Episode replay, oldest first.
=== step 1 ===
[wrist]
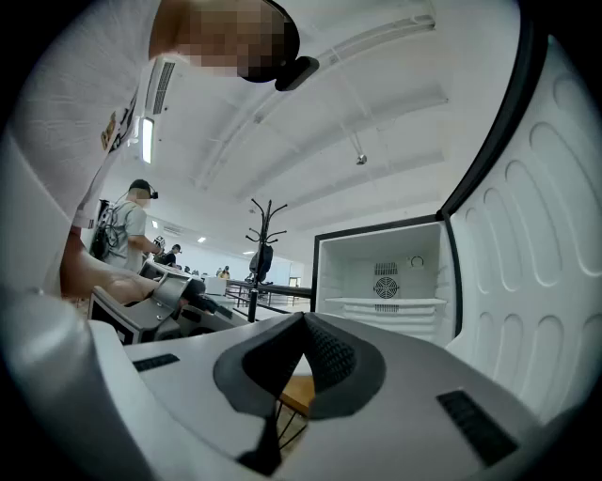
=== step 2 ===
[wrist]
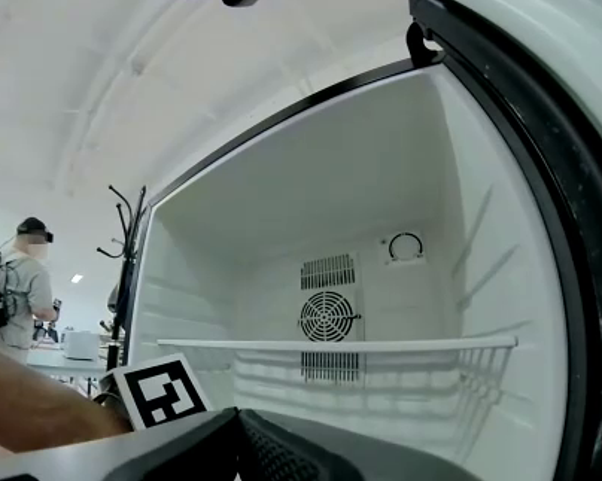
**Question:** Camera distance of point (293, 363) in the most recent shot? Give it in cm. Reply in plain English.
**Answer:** I'd estimate 33.2 centimetres.

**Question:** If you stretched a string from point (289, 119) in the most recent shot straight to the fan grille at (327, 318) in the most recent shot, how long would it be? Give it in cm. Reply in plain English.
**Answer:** Estimated: 27.1 centimetres.

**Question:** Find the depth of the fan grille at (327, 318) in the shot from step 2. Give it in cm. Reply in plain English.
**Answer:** I'd say 34.3 centimetres.

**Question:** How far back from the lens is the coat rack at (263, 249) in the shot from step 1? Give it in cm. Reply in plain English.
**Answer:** It's 83.0 centimetres away.

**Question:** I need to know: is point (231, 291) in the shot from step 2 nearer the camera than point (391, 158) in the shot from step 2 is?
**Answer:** No

